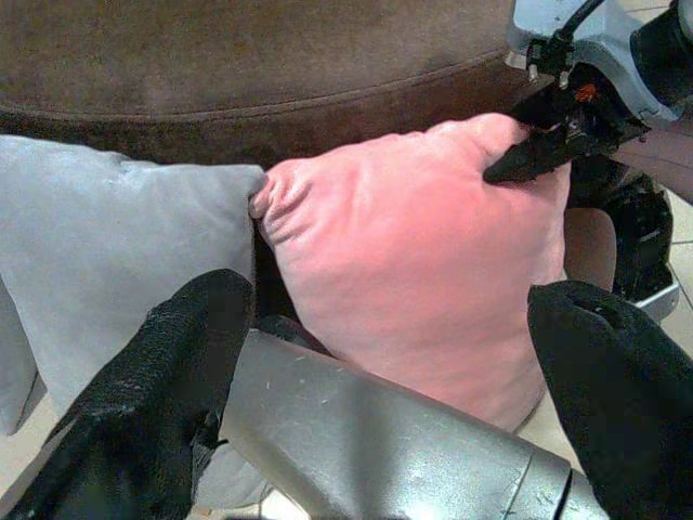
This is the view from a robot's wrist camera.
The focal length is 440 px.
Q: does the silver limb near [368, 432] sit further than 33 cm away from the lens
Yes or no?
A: no
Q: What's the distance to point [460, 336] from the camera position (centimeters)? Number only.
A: 38.0
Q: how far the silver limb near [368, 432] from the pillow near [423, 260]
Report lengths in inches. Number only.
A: 7.4
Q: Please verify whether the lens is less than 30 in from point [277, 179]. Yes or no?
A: yes
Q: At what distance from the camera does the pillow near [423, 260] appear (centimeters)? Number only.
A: 34.2
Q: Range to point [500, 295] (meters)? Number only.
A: 0.374
